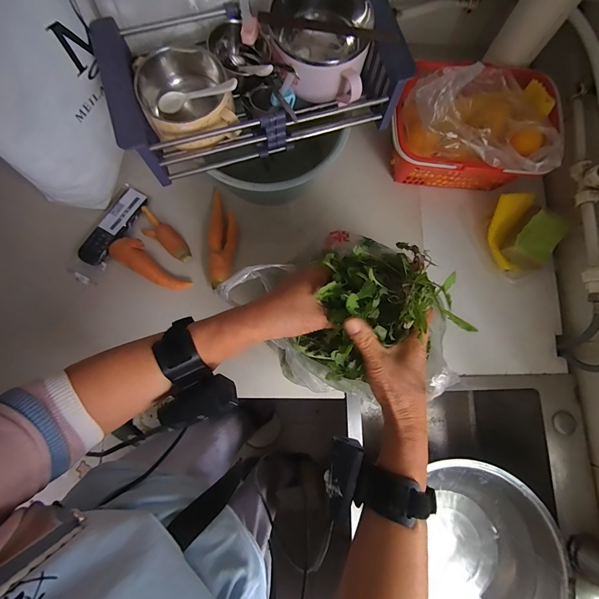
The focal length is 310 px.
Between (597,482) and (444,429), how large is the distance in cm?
24.6

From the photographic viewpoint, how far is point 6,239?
0.558 meters

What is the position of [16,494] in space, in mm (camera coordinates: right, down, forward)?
(-202, 140, 222)

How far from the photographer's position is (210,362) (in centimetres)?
30.6

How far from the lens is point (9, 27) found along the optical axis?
31.1 centimetres

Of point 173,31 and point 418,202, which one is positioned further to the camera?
point 418,202

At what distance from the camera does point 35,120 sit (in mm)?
387

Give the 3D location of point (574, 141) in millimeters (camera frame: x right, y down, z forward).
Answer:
(451, -259, 508)

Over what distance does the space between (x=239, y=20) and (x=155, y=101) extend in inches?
6.21

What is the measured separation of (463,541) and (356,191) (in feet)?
2.144

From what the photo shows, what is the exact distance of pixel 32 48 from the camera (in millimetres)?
340

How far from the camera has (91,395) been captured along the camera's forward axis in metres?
0.274

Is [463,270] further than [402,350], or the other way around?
[463,270]

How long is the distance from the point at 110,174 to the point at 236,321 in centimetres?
42.3

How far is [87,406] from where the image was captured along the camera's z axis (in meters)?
0.274

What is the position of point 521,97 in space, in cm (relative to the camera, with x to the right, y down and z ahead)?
(36.1, -32.9, 50.6)

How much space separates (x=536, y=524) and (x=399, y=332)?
458 mm

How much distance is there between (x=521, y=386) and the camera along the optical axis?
52.7cm

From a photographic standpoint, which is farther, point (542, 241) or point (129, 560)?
point (542, 241)

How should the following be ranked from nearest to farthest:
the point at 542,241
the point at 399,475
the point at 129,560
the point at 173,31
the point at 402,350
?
the point at 129,560 → the point at 399,475 → the point at 402,350 → the point at 173,31 → the point at 542,241

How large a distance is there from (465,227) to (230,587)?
2.094 feet

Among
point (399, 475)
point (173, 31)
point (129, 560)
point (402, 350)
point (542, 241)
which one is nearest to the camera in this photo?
point (129, 560)

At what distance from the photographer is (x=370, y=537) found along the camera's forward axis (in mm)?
269
